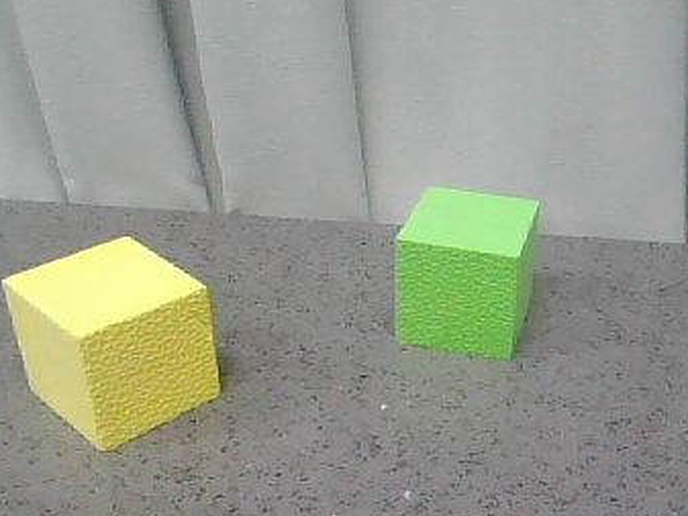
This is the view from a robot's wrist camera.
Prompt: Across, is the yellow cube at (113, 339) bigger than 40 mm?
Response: Yes.

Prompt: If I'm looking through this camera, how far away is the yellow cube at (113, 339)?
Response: Approx. 409 mm.

